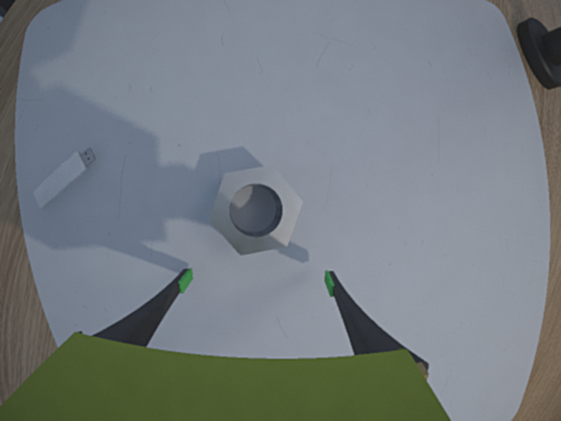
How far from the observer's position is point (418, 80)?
0.163 m

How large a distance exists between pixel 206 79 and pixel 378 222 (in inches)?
5.09

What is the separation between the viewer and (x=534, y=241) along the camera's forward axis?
195mm

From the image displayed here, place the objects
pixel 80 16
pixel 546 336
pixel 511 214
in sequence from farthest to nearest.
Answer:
pixel 546 336
pixel 511 214
pixel 80 16

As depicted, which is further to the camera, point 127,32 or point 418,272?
point 418,272

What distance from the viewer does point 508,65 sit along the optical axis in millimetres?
184

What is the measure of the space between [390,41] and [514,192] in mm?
166

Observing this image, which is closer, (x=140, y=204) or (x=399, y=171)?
(x=140, y=204)

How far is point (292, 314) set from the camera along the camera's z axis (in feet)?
0.503

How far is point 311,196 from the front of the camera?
153 millimetres

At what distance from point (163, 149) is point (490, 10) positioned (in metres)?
0.337

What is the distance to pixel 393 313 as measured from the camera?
0.543 feet

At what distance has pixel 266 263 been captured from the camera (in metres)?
0.150

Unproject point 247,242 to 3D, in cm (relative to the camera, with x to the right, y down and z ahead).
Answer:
(-1.5, 1.5, 12.7)

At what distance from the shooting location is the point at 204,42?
13.9 cm

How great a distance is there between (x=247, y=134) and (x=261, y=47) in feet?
0.180

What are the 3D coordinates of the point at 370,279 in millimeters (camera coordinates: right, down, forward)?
(55, 42, 161)
